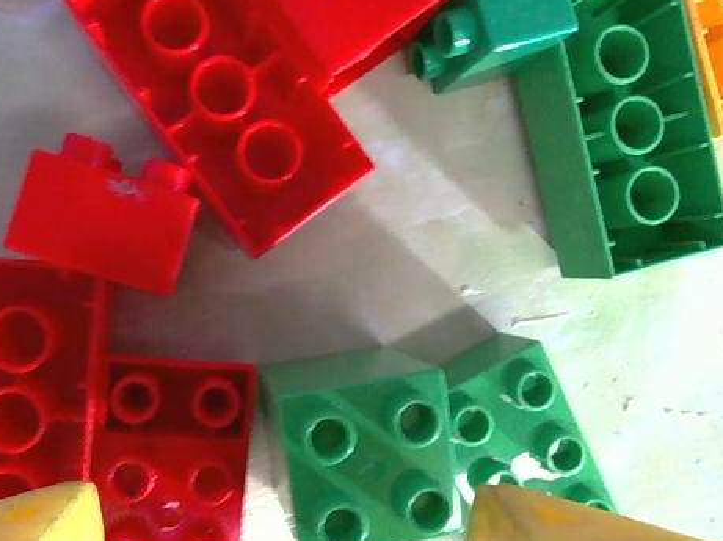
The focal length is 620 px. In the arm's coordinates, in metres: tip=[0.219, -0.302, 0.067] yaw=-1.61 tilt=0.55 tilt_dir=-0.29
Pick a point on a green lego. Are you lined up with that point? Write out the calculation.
Green lego: at (614, 107)
Spot straight below the gripper: (272, 452)
Gap right in the image ≈ 0.077 m
Gap up in the image ≈ 0.070 m
Image right, in the arm's axes = (cos(yaw), sin(yaw)) = (cos(-1.61), sin(-1.61)) = (-0.039, -0.999)
Image up, in the arm's axes = (-sin(yaw), cos(yaw)) = (0.999, -0.039)
Move = gap right × image right + gap up × image up = 0.077 × (-0.039, -0.999) + 0.070 × (0.999, -0.039) = (0.067, -0.080) m
Goal = tip + move = (0.219, -0.302) + (0.067, -0.080) = (0.286, -0.382) m
Distance to move = √(0.067² + (-0.080)²) = 0.104 m
Lined up (within 0.02 m)? 0.104 ≥ 0.02, so no
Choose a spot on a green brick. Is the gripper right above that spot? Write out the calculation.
Green brick: at (508, 10)
Spot straight below the gripper: (272, 452)
Gap right in the image ≈ 0.047 m
Gap up in the image ≈ 0.085 m
Image right, in the arm's axes = (cos(yaw), sin(yaw)) = (cos(-1.61), sin(-1.61)) = (-0.039, -0.999)
Image up, in the arm's axes = (-sin(yaw), cos(yaw)) = (0.999, -0.039)
Move = gap right × image right + gap up × image up = 0.047 × (-0.039, -0.999) + 0.085 × (0.999, -0.039) = (0.083, -0.050) m
Goal = tip + move = (0.219, -0.302) + (0.083, -0.050) = (0.302, -0.352) m
Distance to move = √(0.083² + (-0.050)²) = 0.097 m
Lined up (within 0.02 m)? 0.097 ≥ 0.02, so no
